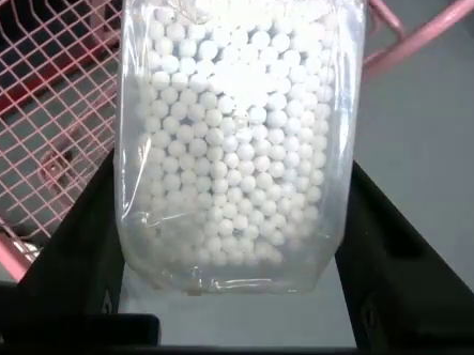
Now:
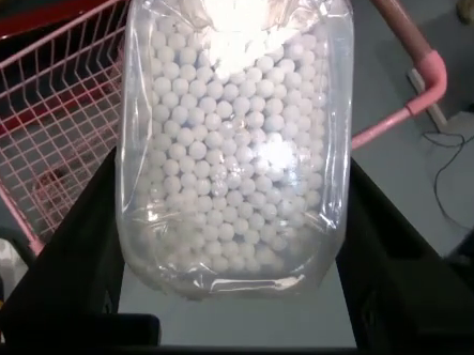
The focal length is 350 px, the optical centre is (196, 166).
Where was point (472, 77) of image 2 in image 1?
out of view
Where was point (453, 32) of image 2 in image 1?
out of view
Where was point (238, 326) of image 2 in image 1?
[289, 292]
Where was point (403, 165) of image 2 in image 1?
[462, 85]
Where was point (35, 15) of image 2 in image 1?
out of view
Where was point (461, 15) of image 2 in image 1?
out of view
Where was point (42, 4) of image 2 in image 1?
out of view
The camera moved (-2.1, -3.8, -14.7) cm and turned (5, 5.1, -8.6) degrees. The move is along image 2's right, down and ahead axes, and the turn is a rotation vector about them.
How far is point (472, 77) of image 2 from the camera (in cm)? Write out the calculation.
Same point in image 1: out of view, so can't triangulate
Depth by eye ~ 169.4 cm
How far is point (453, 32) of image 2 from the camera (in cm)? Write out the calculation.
Same point in image 1: out of view, so can't triangulate
Depth by eye ~ 170.6 cm
